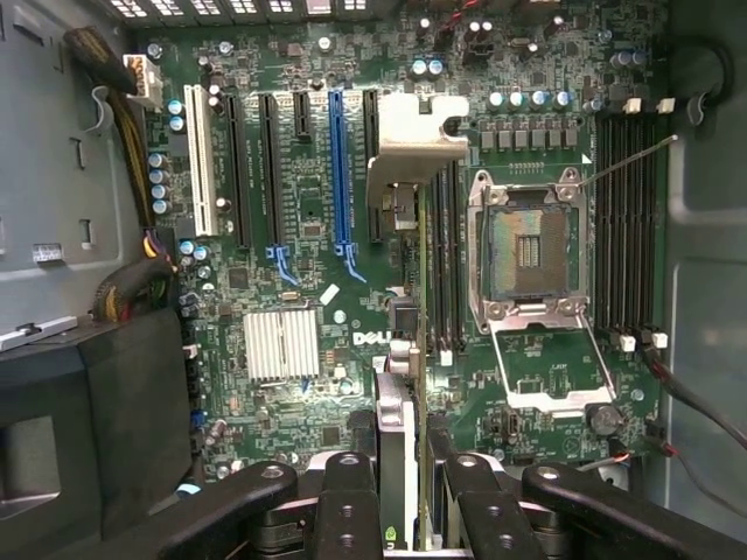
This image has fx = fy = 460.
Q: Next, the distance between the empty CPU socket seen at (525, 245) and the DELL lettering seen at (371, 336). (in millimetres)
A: Best guess: 113 millimetres.
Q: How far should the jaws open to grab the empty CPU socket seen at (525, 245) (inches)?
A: That'd be about 3.0 inches.
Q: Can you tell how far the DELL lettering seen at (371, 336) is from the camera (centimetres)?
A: Close to 29.4 centimetres.
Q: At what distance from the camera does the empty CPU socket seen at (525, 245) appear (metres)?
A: Depth: 0.290 metres.
